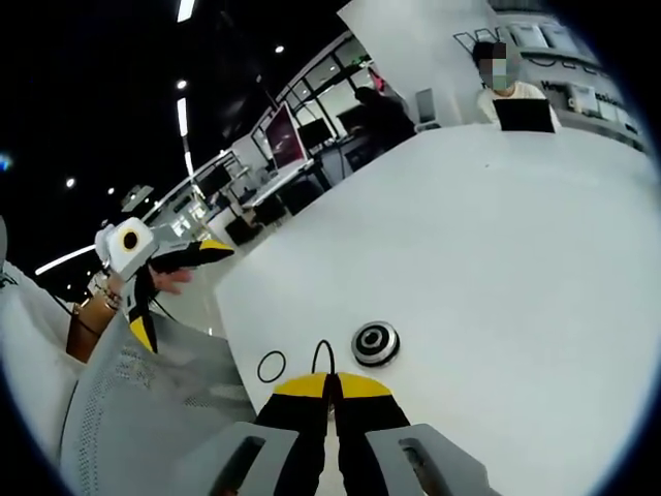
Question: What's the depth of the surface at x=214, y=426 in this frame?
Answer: Roughly 17.3 centimeters from the viewpoint.

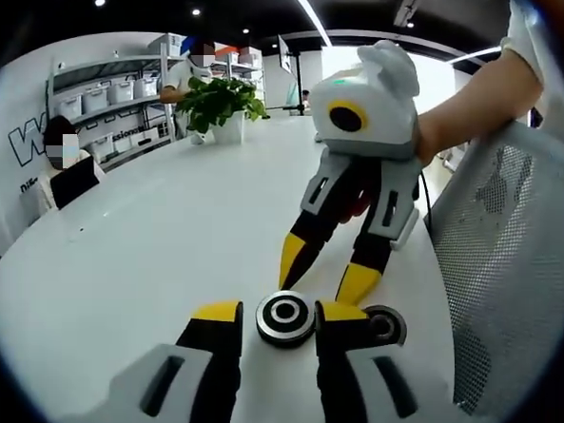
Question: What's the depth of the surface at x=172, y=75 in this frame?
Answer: Roughly 99.9 centimeters from the viewpoint.

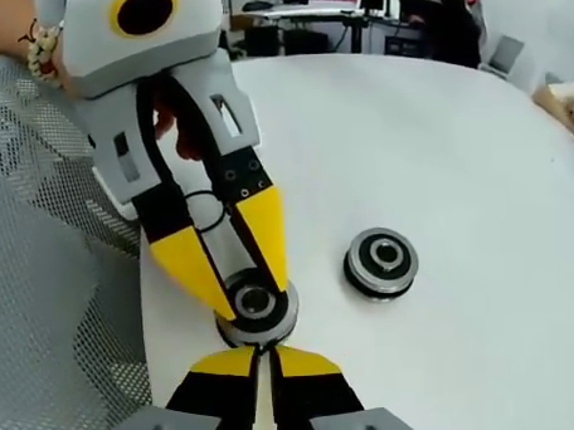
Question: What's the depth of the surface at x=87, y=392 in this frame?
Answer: Roughly 8.7 centimeters from the viewpoint.

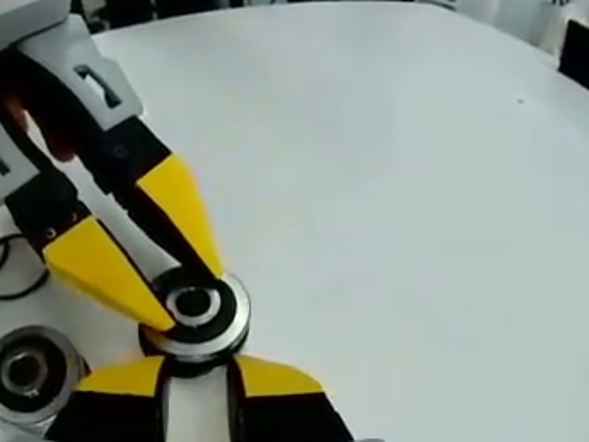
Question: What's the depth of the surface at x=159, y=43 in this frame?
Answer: Roughly 40.4 centimeters from the viewpoint.

